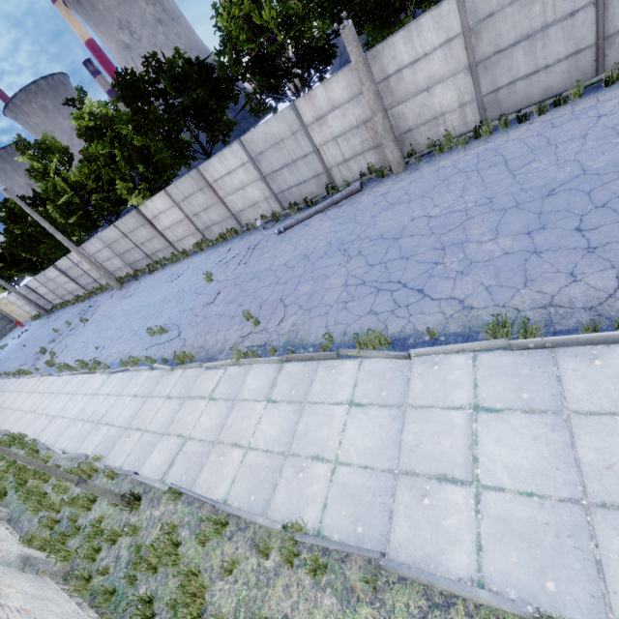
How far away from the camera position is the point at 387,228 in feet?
29.9

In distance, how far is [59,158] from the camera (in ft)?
76.6

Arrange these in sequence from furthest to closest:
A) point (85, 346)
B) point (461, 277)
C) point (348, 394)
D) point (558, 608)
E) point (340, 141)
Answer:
point (85, 346) → point (340, 141) → point (461, 277) → point (348, 394) → point (558, 608)

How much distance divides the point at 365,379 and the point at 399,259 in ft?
11.4

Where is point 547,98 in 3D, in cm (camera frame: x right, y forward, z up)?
(731, 949, 648)

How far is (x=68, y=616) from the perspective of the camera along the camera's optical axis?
4680mm

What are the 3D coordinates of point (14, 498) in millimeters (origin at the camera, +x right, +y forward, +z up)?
(-8966, 9422, -5756)

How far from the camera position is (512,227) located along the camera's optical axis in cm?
648

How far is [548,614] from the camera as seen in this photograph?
9.21ft

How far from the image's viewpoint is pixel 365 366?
5938 millimetres

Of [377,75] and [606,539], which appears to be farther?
[377,75]

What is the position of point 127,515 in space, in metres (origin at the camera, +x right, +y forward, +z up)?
(-3.79, 6.44, -4.30)

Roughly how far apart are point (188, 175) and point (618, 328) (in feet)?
56.4

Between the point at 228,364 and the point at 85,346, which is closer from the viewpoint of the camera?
the point at 228,364

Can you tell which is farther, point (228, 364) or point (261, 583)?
point (228, 364)

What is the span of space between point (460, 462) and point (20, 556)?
26.3 feet

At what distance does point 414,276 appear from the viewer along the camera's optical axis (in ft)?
23.0

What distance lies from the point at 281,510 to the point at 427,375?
10.3 feet

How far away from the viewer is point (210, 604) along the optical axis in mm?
4371

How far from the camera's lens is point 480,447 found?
13.1 ft

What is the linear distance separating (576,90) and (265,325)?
10847 mm

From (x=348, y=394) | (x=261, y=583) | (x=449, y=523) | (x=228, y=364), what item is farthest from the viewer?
(x=228, y=364)

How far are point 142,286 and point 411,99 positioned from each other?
18321mm
